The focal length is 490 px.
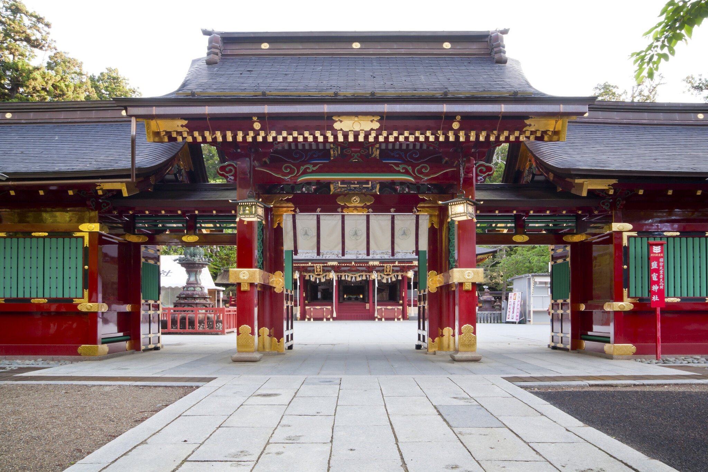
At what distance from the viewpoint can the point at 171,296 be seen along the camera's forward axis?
95.6ft

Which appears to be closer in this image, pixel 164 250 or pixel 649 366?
pixel 649 366

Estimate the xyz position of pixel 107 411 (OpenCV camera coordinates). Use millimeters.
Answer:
(-2565, 1821, 5141)

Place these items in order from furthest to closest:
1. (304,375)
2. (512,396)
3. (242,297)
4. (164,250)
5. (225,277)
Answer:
(225,277) > (164,250) > (242,297) > (304,375) > (512,396)

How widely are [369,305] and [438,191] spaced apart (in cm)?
2359

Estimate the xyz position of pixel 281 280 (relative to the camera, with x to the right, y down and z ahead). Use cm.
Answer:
(-160, 97, 1084)

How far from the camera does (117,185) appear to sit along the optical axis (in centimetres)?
907

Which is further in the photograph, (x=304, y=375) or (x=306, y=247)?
(x=306, y=247)

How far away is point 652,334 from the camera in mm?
9648

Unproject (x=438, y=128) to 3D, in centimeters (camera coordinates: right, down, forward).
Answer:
(145, -184, 845)

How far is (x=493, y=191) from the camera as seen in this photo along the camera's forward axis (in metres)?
10.9

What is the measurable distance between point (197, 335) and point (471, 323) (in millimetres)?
13044

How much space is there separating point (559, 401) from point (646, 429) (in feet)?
3.88

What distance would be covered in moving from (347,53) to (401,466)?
415 inches

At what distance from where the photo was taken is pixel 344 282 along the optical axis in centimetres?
3372

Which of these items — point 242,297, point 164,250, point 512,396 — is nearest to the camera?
point 512,396

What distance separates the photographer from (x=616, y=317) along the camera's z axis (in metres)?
9.62

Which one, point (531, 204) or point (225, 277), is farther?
point (225, 277)

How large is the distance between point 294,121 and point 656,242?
22.9 ft

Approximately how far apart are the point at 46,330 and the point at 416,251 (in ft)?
25.6

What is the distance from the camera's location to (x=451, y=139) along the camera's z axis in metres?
8.58

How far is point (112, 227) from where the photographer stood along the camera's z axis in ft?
34.5

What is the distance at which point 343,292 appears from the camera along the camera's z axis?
1330 inches
